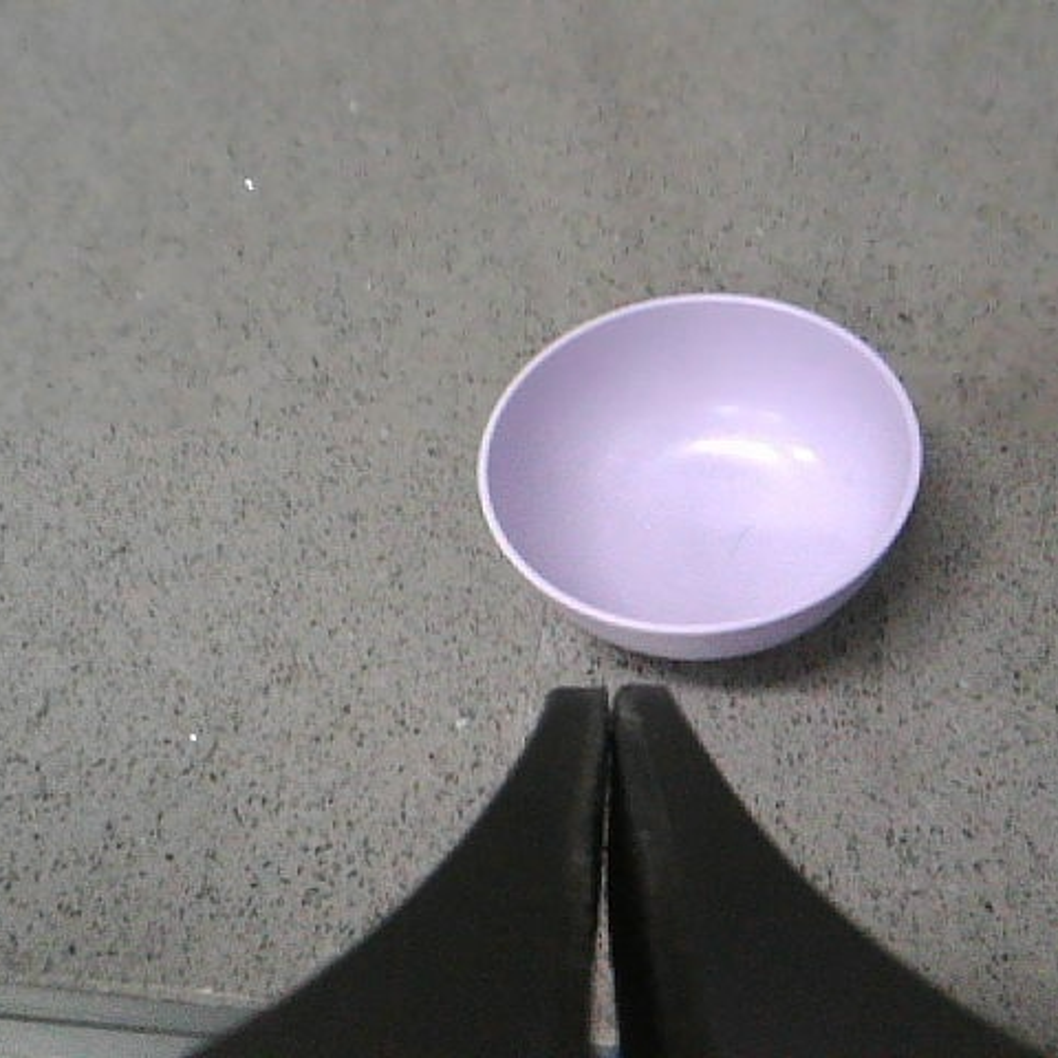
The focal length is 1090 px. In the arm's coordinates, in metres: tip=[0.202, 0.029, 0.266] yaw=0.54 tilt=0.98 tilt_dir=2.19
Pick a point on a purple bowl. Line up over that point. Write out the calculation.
Purple bowl: at (697, 470)
Spot straight below the gripper: (685, 1056)
Gap right in the picture ≈ 0.011 m
Gap up in the picture ≈ 0.182 m
Picture right, in the arm's axes = (cos(yaw), sin(yaw)) = (cos(0.54), sin(0.54)) = (0.858, 0.514)
Picture up, in the arm's axes = (-sin(yaw), cos(yaw)) = (-0.514, 0.858)
Move = gap right × picture right + gap up × picture up = 0.011 × (0.858, 0.514) + 0.182 × (-0.514, 0.858) = (-0.084, 0.162) m
New position = tip + move = (0.202, 0.029) + (-0.084, 0.162) = (0.118, 0.191) m
Distance to move = √((-0.084)² + 0.162²) = 0.182 m
Lined up before the move (within 0.02 m)? 0.182 ≥ 0.02, so no
